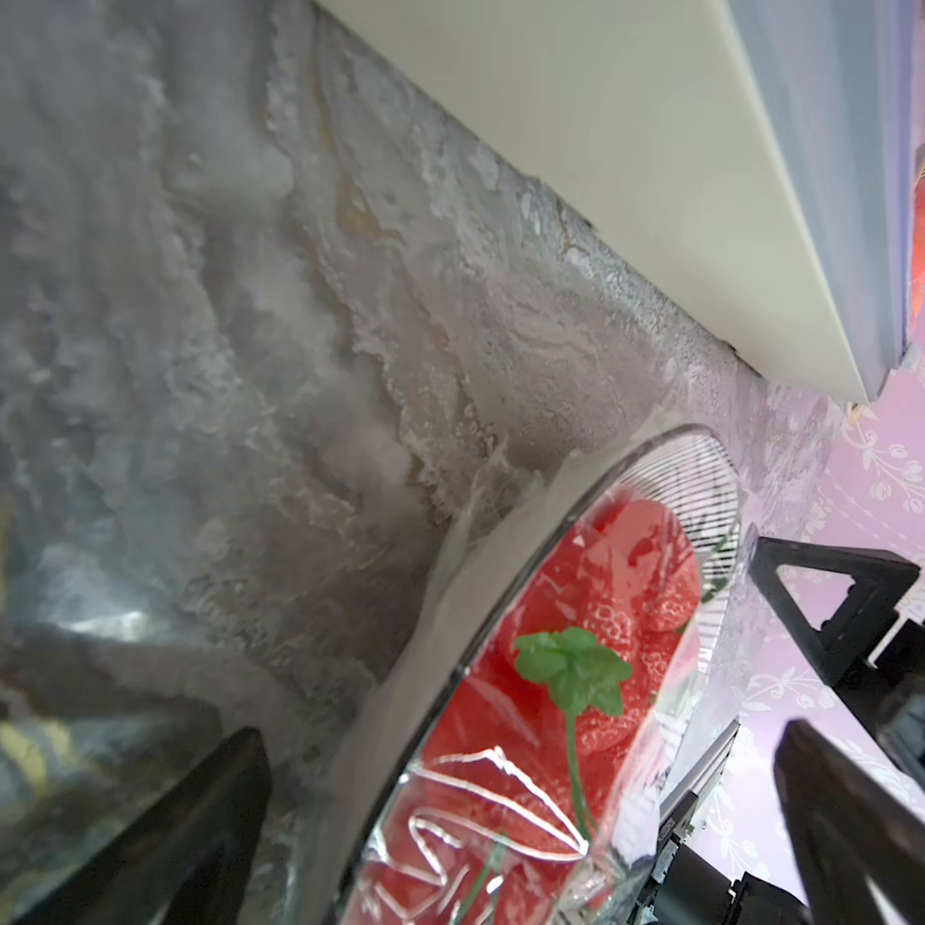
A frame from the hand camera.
**how far the long cream wrap box at pixel column 630, row 159 from gripper fingers**
Approximately 4.0 inches

